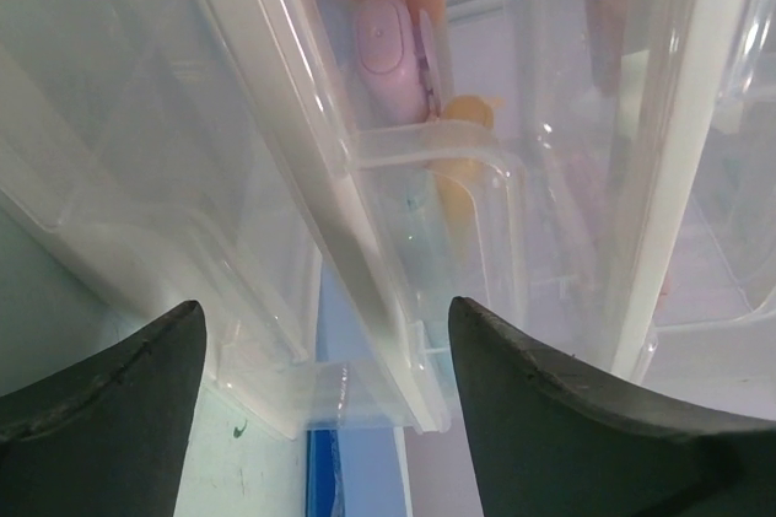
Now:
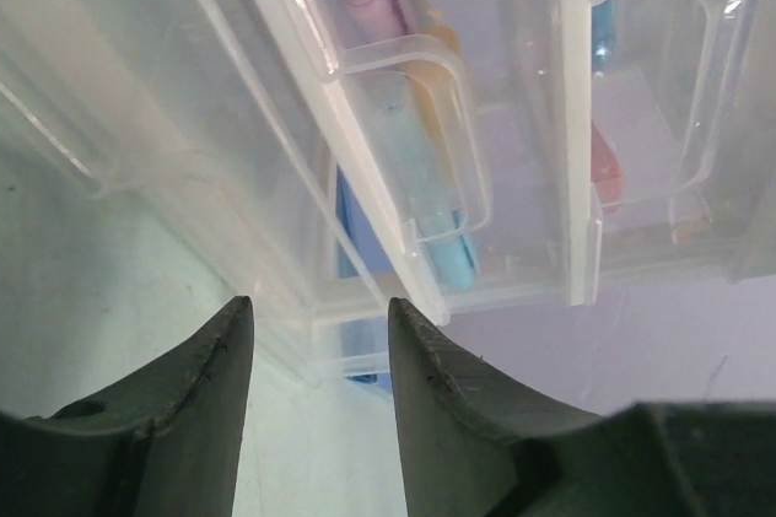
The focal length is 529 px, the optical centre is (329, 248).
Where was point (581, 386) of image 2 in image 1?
hidden
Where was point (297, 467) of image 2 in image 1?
out of view
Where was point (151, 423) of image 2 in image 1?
on the gripper
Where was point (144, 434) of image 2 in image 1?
on the gripper
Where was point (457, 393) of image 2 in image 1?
on the gripper
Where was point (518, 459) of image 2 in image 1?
on the gripper
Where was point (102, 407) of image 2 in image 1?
on the gripper
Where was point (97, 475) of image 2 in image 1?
on the gripper
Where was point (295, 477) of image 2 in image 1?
out of view
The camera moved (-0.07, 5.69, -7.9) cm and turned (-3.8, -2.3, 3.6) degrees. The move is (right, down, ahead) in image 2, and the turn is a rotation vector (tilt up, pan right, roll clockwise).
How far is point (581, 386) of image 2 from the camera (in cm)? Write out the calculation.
Match in image 1: hidden, so can't triangulate
Depth ≈ 60.7 cm
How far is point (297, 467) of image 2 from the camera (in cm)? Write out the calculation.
Match in image 1: out of view, so can't triangulate
Depth ≈ 24.6 cm
